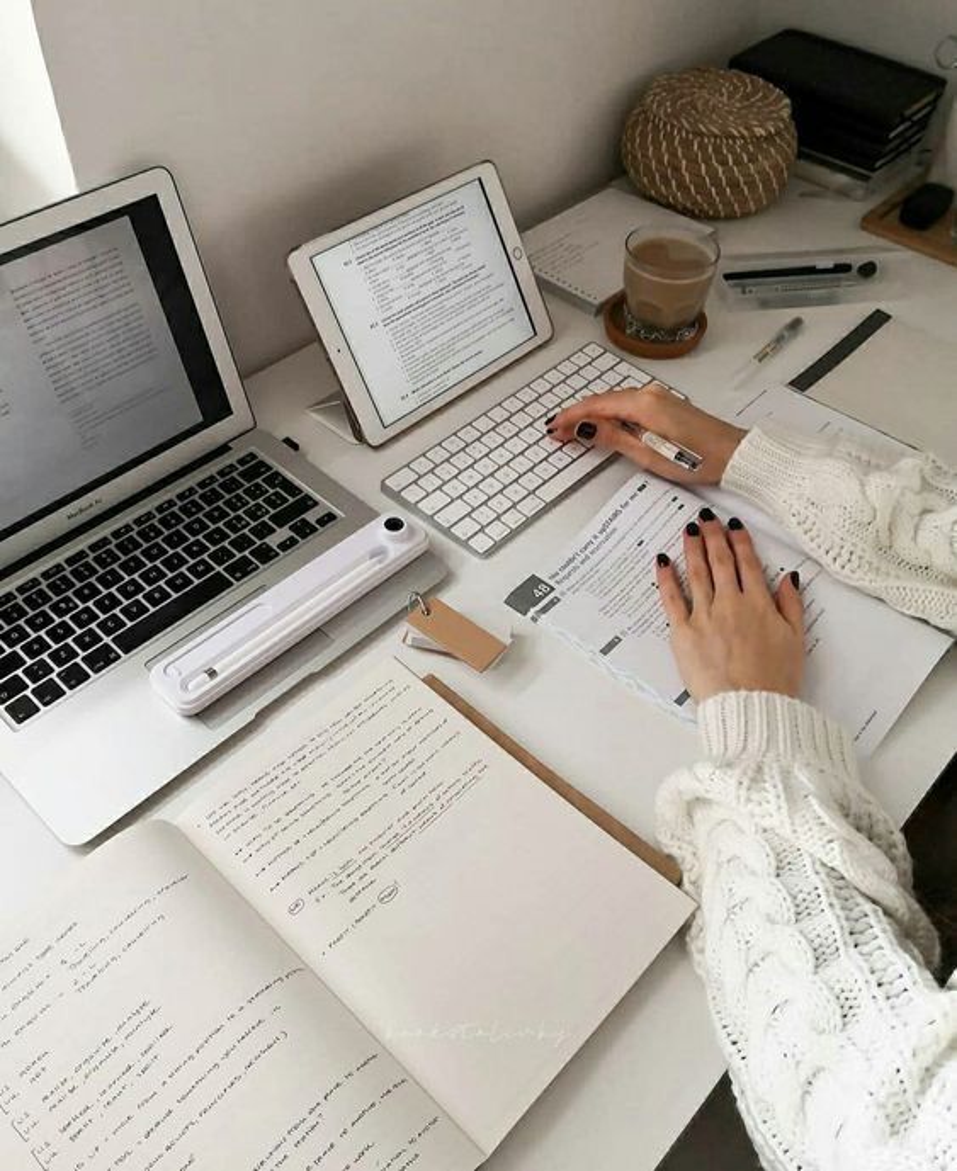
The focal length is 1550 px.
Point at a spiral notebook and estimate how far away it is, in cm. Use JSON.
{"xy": [590, 245], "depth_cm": 158.6}
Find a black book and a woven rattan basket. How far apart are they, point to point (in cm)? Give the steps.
Black book: pixel (842, 79), depth ≈ 166.5 cm
Woven rattan basket: pixel (711, 143), depth ≈ 157.1 cm
Gap in the image plane ≈ 18.2 cm
Depth gap = 166.5 − 157.1 = 9.4 cm
Distance = √(gap in the image plane² + depth gap²) = √(18.2² + 9.4²) = 20.5 cm
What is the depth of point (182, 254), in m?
1.231
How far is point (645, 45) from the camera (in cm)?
162.1
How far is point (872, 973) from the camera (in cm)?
101.5
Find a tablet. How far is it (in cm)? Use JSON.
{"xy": [422, 299], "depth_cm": 136.9}
